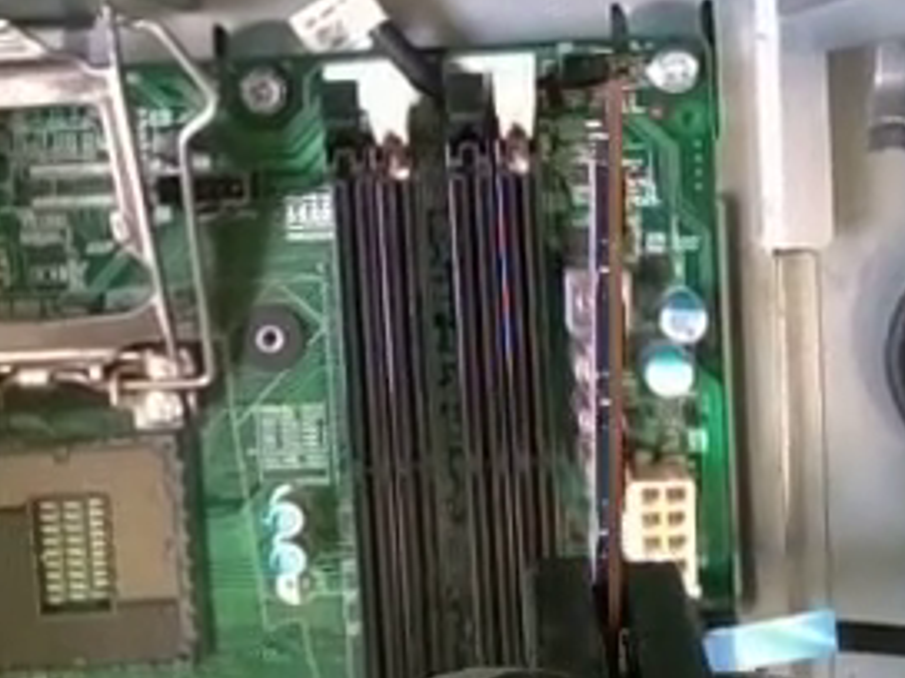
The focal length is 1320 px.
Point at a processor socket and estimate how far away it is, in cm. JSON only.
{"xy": [54, 546], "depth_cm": 23.3}
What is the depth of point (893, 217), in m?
0.247
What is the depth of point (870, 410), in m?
0.250
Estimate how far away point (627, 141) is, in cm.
23.1
